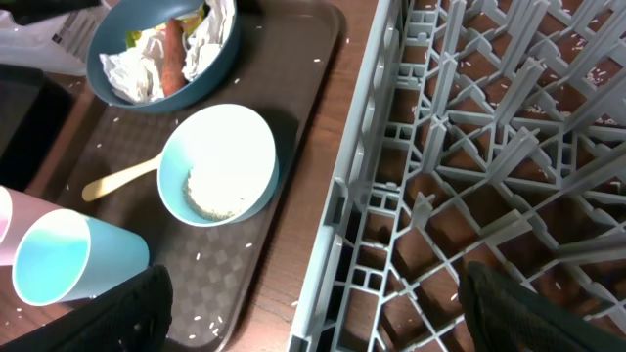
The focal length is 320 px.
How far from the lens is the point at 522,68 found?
8.41 inches

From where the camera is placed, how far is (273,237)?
0.306 meters

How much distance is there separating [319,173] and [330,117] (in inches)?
2.44

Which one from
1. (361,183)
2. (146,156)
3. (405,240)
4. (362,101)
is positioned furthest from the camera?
(146,156)

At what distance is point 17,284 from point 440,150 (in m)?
0.360

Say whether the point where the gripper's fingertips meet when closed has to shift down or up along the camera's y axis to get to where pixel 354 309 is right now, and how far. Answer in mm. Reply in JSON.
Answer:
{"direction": "down", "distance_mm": 79}

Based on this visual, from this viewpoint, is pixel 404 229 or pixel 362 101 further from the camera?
pixel 404 229

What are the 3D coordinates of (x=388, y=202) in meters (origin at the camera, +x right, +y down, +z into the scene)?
(0.070, 0.025, 0.282)

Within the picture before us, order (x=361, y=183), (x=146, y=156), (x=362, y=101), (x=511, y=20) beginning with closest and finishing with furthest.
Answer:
(x=362, y=101), (x=361, y=183), (x=511, y=20), (x=146, y=156)

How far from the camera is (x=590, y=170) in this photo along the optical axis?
0.716ft

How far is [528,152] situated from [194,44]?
36.0 centimetres

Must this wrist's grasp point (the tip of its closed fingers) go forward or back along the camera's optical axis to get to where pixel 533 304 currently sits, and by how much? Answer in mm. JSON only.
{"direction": "back", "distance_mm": 31}

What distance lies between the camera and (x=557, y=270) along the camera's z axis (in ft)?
0.793

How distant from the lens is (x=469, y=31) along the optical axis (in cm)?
30.4

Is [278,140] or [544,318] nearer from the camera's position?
[544,318]

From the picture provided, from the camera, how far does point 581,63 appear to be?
0.261 m

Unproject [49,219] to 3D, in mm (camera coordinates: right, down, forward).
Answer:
(-231, 40, 279)

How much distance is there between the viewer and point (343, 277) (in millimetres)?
268

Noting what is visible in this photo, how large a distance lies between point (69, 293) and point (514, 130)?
1.290 feet

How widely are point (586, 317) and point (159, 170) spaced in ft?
1.195

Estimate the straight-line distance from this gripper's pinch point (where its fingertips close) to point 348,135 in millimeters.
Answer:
138

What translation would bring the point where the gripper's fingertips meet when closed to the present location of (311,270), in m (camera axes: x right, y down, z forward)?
(0.001, 0.023, 0.097)

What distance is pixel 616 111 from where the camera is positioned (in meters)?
0.256

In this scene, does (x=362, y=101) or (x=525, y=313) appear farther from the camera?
(x=362, y=101)

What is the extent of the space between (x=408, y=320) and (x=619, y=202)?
0.182m

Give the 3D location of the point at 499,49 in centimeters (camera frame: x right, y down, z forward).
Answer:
(18.4, -12.2, 30.6)

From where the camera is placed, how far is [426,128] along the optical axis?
11.59 inches
